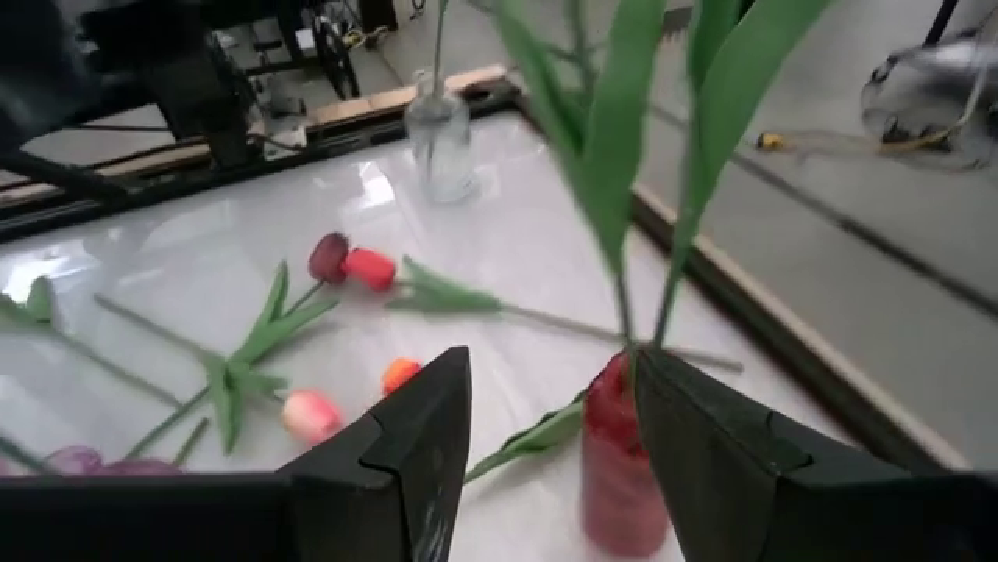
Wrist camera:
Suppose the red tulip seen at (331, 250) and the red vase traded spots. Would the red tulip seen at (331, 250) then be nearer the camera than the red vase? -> yes
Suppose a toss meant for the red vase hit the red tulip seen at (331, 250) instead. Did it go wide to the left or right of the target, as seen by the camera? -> left
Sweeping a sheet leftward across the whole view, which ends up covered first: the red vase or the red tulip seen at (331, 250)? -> the red vase
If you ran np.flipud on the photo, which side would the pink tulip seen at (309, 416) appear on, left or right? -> left
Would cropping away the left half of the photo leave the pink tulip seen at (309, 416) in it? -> no
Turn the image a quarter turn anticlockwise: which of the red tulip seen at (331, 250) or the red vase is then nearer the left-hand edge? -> the red tulip
